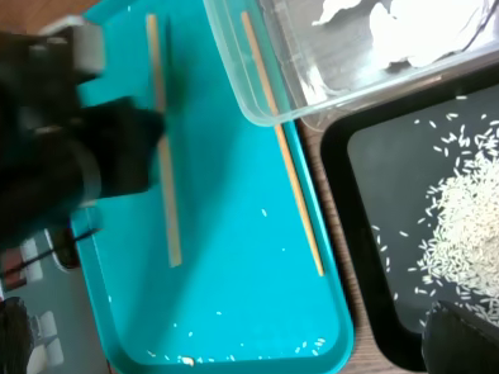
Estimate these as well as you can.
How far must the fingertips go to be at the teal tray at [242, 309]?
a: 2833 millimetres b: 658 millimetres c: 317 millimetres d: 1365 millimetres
c

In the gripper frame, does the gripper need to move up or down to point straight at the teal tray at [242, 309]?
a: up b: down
b

